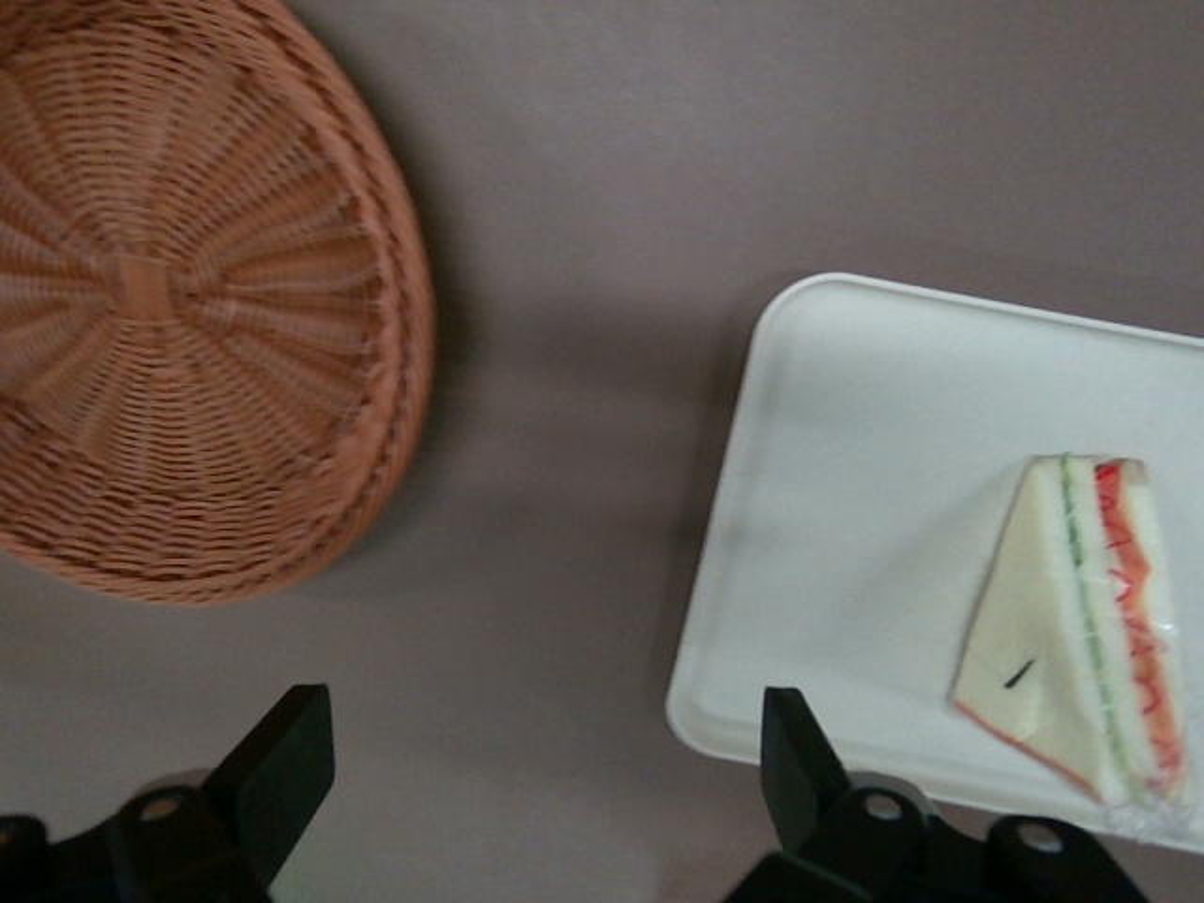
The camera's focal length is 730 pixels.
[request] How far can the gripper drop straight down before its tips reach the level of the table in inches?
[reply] The drop is 8 inches.
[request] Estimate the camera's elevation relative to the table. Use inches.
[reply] The camera is at 13 inches.
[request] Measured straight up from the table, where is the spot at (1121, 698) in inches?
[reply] It's 3 inches up.
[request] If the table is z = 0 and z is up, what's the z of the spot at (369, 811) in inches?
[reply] Its height is 0 inches.
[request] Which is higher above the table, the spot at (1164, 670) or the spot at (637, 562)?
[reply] It's the spot at (1164, 670).
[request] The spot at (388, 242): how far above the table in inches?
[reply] Its height is 2 inches.
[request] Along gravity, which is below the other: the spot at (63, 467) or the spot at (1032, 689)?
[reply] It's the spot at (63, 467).
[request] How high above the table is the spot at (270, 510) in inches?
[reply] It's 1 inch up.
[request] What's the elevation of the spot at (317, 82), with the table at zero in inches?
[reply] It's 2 inches up.
